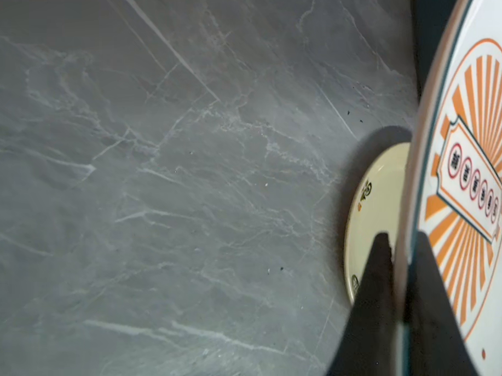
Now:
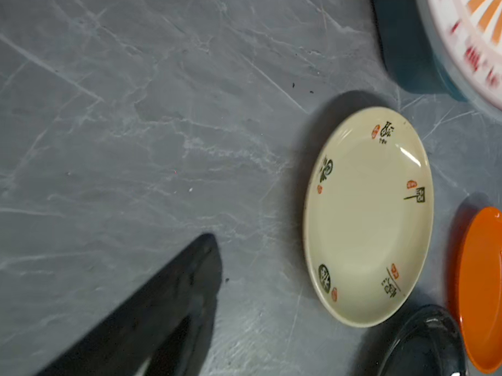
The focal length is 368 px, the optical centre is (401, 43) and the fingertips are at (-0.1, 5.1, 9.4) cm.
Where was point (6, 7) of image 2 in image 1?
[173, 22]
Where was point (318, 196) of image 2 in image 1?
[357, 213]
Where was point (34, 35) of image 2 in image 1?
[186, 44]
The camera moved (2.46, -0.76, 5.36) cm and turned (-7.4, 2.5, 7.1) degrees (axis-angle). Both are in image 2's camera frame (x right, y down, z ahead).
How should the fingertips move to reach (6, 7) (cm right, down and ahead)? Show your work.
Match in image 1: (173, 22)
Lens distortion: small
Without the rotation = (173, 22) rotated by (7.4, -2.5, -7.1) degrees = (144, 3)
Shift in x = 144 - 6 = 138 px
Pixels from centre = 144 - 401 = -257 px
Depth = (focal length * move right - pixels from centre * move ahead) / shift = (368 * 2.46 - (-257) * 5.36) / 138 = (905.28 - (-1377.52)) / 138 = 2282.8 / 138 = 16.5 cm
Right of the camera = (x - centre x) * depth / focal length = (6 - 401) * 16.5 / 368 = -17.7 cm
Down from the camera = (y - centre y) * depth / focal length = (7 - 43) * 16.5 / 368 = -1.6 cm
From the fingertips = (right, down, depth) - fingertips = (-17.7, -1.6, 16.5) - (-0.1, 5.1, 9.4) = (-17.6, -6.7, 7.1) cm
Between the fingers? no
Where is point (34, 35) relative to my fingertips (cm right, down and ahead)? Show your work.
Match in image 1: (186, 44)
Lens distortion: small
Without the rotation = (186, 44) rotated by (7.4, -2.5, -7.1) degrees = (162, 24)
Shift in x = 162 - 34 = 128 px
Pixels from centre = 162 - 401 = -239 px
Depth = (focal length * move right - pixels from centre * move ahead) / shift = (368 * 2.46 - (-239) * 5.36) / 128 = (905.28 - (-1281.04)) / 128 = 2186.32 / 128 = 17.1 cm
Right of the camera = (x - centre x) * depth / focal length = (34 - 401) * 17.1 / 368 = -17.1 cm
Down from the camera = (y - centre y) * depth / focal length = (35 - 43) * 17.1 / 368 = -0.4 cm
From the fingertips = (right, down, depth) - fingertips = (-17.1, -0.4, 17.1) - (-0.1, 5.1, 9.4) = (-17.0, -5.5, 7.7) cm
Between the fingers? no
